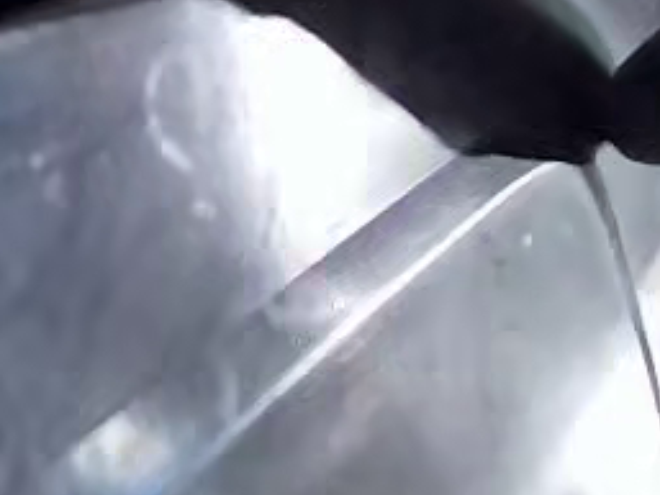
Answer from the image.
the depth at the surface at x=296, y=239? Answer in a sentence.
The surface at x=296, y=239 has a depth from the camera of 9 cm.
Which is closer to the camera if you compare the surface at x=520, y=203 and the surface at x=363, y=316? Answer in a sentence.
Comparing the surface at x=520, y=203 and the surface at x=363, y=316, the smaller distance from the camera belongs to the surface at x=363, y=316.
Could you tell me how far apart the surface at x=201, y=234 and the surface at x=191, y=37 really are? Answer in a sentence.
Between the surface at x=201, y=234 and the surface at x=191, y=37, the distance is 2 cm.
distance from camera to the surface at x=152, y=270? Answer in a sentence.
From where the picture was taken, the surface at x=152, y=270 is about 8 cm away.
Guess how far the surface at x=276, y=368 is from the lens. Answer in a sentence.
In this image, the depth of the surface at x=276, y=368 is roughly 9 cm.
